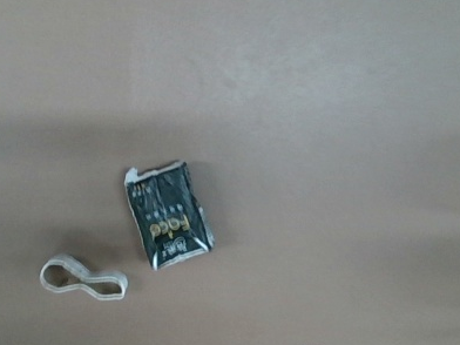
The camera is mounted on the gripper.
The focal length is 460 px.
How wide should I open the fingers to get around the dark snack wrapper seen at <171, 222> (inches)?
It's about 1.9 inches across.
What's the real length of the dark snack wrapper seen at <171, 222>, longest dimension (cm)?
Around 7.0 centimeters long.
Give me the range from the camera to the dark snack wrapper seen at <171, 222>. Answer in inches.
The camera is 13.5 inches from the dark snack wrapper seen at <171, 222>.
